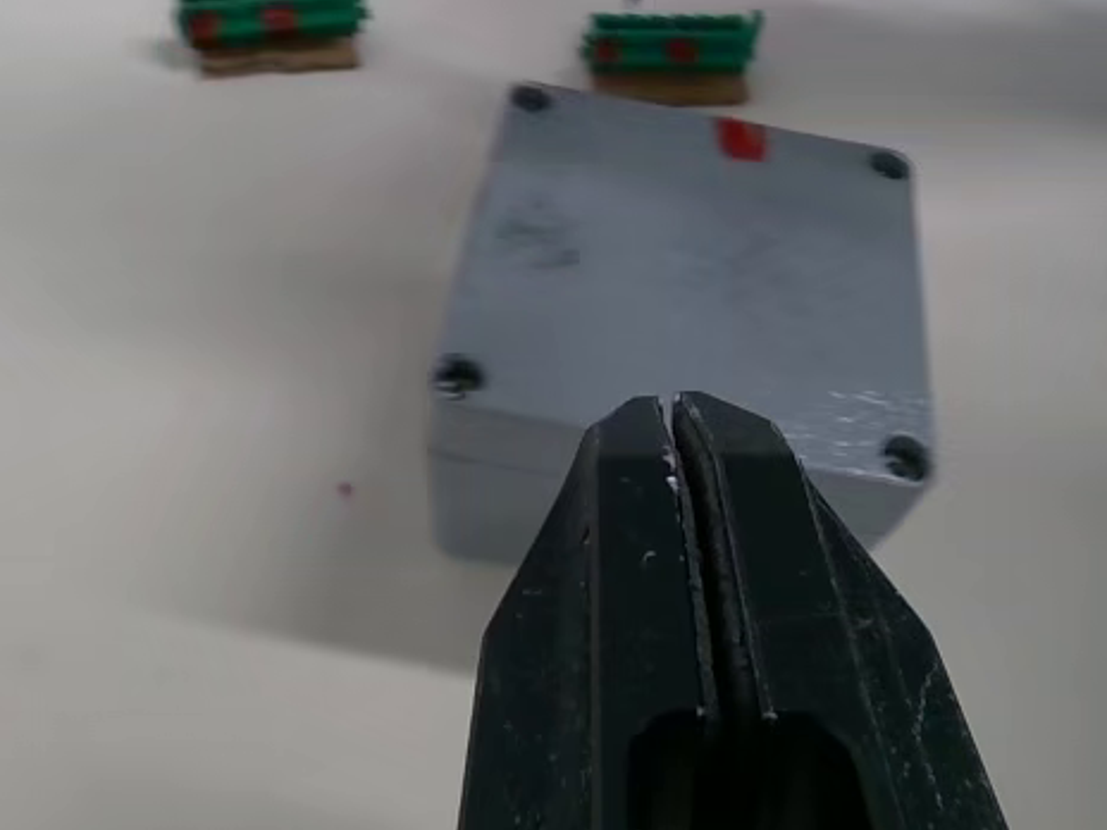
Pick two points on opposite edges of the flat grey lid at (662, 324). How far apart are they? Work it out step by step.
Real size ≈ 7.2 cm
Edges: (442, 324), (924, 324)
Size in the image = 924 − 442 = 482 px
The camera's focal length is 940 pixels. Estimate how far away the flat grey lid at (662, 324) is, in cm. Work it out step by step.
Distance from the camera = focal length × real size / size in the image = 940 × 7.2 / 482 = 14.0 cm
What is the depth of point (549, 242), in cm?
14.0
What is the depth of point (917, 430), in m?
0.129
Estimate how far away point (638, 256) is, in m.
0.141
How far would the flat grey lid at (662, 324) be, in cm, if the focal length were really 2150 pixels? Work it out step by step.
Distance from the camera = focal length × real size / size in the image = 2150 × 7.2 / 482 = 32.1 cm
